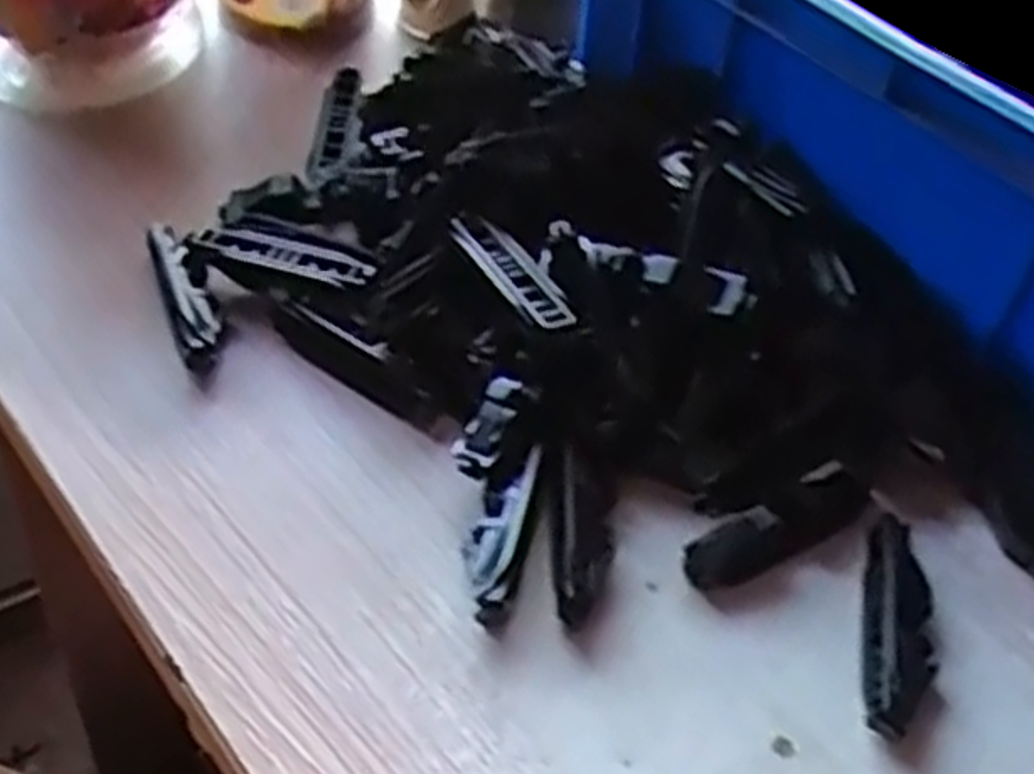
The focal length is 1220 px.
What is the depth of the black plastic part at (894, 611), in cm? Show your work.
Endpoints: (893, 514), (893, 739)
Real size ~ 7.3 cm
Apparent size = 739 - 514 = 225 px
Depth = focal length * real size / apparent size = 1220 * 7.3 / 225 = 39.6 cm
